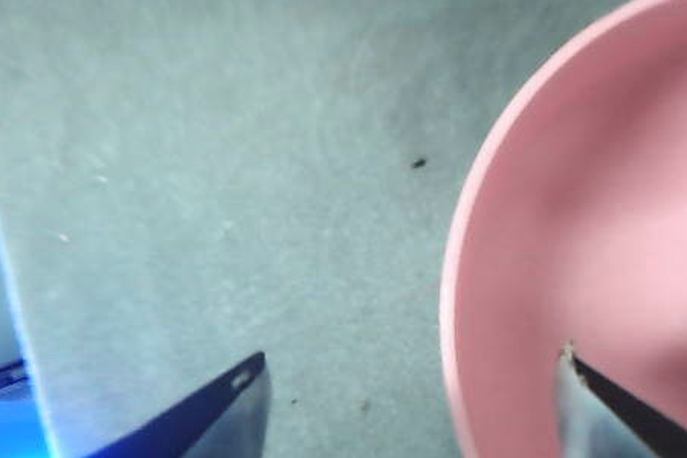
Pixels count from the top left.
forward distance from the fingertips along the tool axis to the red bowl at 674,208: 8.1 cm
the red bowl at 674,208 horizontal side vs hand: Right
